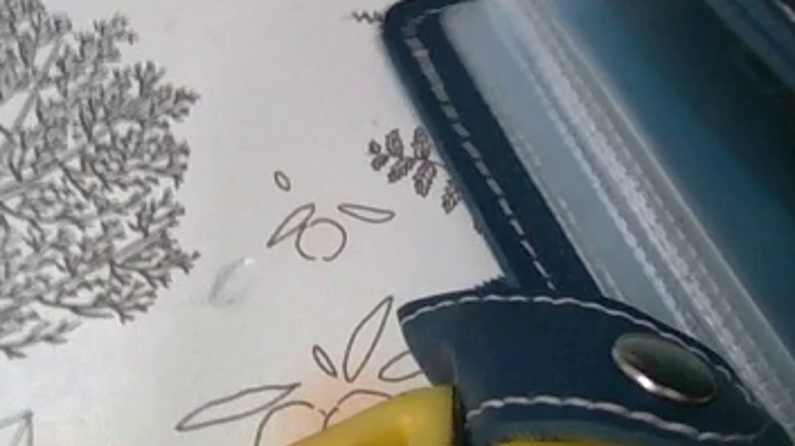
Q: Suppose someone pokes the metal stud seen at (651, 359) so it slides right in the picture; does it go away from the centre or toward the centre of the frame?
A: Away from the centre
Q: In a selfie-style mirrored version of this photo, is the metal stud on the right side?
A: No
